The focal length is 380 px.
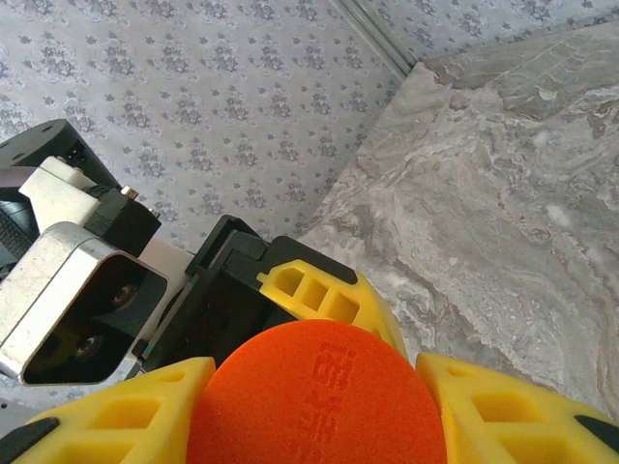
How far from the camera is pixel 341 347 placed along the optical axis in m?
0.077

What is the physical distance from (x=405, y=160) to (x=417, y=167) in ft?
0.126

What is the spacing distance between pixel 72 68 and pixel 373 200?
523 mm

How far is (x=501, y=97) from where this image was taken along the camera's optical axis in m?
0.514

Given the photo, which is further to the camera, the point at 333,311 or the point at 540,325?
the point at 540,325

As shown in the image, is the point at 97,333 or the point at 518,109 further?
the point at 518,109

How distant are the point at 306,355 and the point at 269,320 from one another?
0.355 ft

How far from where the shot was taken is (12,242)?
15.9 centimetres

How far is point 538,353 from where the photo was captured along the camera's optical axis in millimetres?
316

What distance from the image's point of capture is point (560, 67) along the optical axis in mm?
462

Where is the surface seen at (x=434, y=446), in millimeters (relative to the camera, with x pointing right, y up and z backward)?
(21, -36, -63)

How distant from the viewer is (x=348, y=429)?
0.069 meters

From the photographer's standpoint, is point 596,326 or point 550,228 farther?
point 550,228

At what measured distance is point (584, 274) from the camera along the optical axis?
1.054ft

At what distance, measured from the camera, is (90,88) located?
1.991 ft

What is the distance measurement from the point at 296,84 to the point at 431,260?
1.513ft

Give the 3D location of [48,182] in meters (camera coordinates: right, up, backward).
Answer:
(-0.088, 0.017, -0.125)
